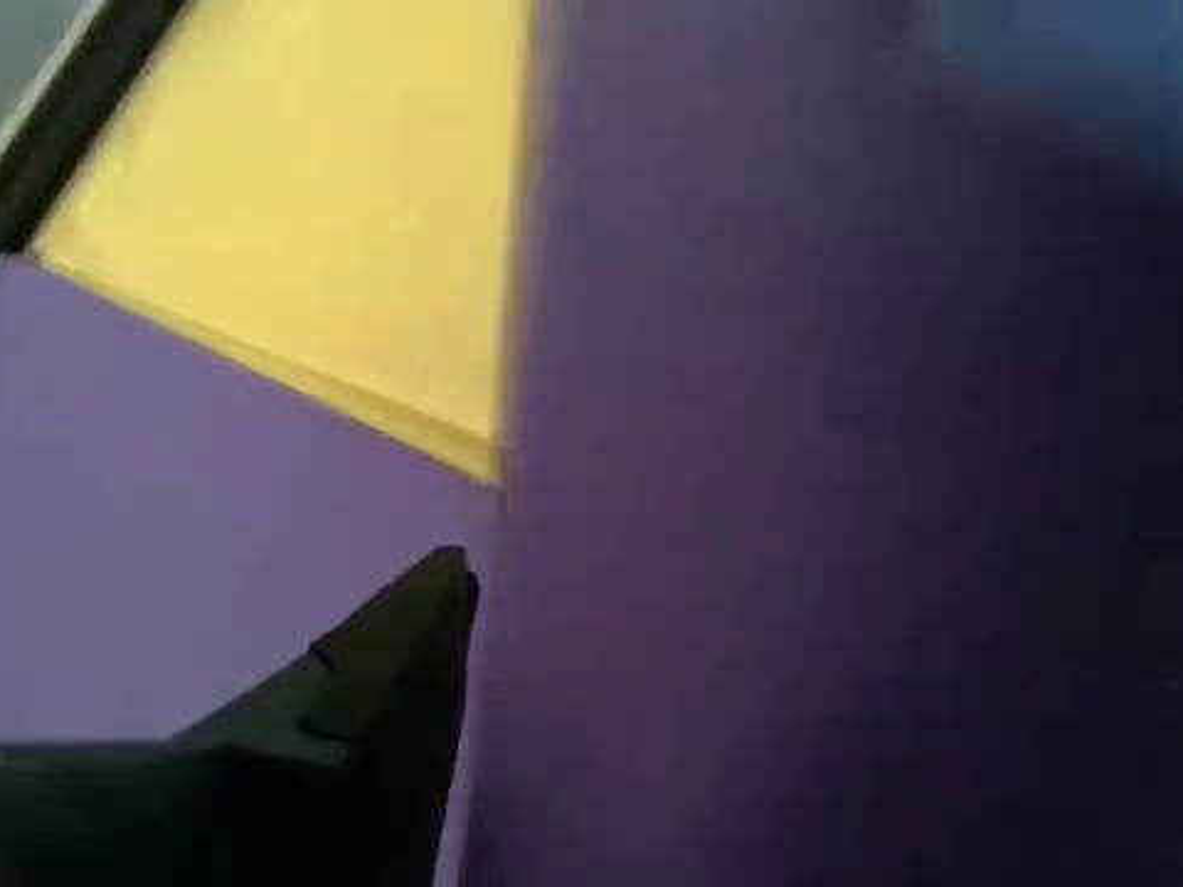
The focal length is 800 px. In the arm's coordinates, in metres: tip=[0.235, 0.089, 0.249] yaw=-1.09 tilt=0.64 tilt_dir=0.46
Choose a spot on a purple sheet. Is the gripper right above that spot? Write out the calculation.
Purple sheet: pixel (117, 521)
Where the gripper would land: (535, 660)
Offset right in the image ≈ -0.179 m
Offset up in the image ≈ 0.057 m
Image right, in the arm's axes = (cos(yaw), sin(yaw)) = (cos(-1.09), sin(-1.09)) = (0.462, -0.887)
Image up, in the arm's axes = (-sin(yaw), cos(yaw)) = (0.887, 0.462)
Move = offset right · image right + offset up · image up = -0.179 · (0.462, -0.887) + 0.057 · (0.887, 0.462) = (-0.032, 0.185) m
Goal = tip + move = (0.235, 0.089) + (-0.032, 0.185) = (0.203, 0.274) m
Distance to move = √((-0.032)² + 0.185²) = 0.188 m
Lined up (within 0.02 m)? 0.188 ≥ 0.02, so no
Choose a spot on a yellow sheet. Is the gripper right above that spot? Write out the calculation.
Yellow sheet: pixel (287, 210)
Where the gripper would land: (535, 660)
Offset right in the image ≈ -0.114 m
Offset up in the image ≈ 0.203 m
Image right, in the arm's axes = (cos(yaw), sin(yaw)) = (cos(-1.09), sin(-1.09)) = (0.462, -0.887)
Image up, in the arm's axes = (-sin(yaw), cos(yaw)) = (0.887, 0.462)
Move = offset right · image right + offset up · image up = -0.114 · (0.462, -0.887) + 0.203 · (0.887, 0.462) = (0.127, 0.195) m
Goal = tip + move = (0.235, 0.089) + (0.127, 0.195) = (0.362, 0.284) m
Distance to move = √(0.127² + 0.195²) = 0.233 m
Lined up (within 0.02 m)? 0.233 ≥ 0.02, so no
